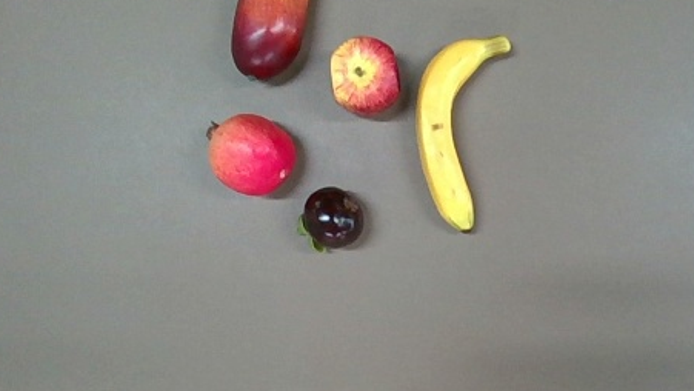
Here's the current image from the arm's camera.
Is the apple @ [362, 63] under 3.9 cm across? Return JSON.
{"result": false}

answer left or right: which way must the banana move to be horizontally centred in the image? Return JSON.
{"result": "left"}

